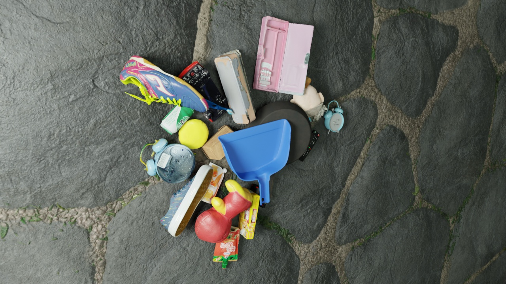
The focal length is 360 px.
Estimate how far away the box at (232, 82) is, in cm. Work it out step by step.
Opposite edges: (226, 52), (248, 123)
Real span ≈ 22.5 cm
Span in the image = √((248 − 226)² + (123 − 52)²) = 74 px
Distance = focal length × real span ÷ span in the image = 360 × 22.5 ÷ 74 = 109.5 cm
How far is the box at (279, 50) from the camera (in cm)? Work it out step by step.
Opposite edges: (287, 21), (277, 92)
Real span ≈ 23.6 cm
Span in the image = √((287 − 277)² + (92 − 21)²) = 72 px
Distance = focal length × real span ÷ span in the image = 360 × 23.6 ÷ 72 = 118.0 cm
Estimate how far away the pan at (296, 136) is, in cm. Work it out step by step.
Opposite edges: (259, 108), (306, 150)
Real span ≈ 21.4 cm
Span in the image = √((306 − 259)² + (150 − 108)²) = 63 px
Distance = focal length × real span ÷ span in the image = 360 × 21.4 ÷ 63 = 122.3 cm
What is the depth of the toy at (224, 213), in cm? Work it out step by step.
Opposite edges: (242, 187), (201, 240)
Real span ≈ 21.1 cm
Span in the image = √((242 − 201)² + (240 − 187)²) = 67 px
Distance = focal length × real span ÷ span in the image = 360 × 21.1 ÷ 67 = 113.4 cm
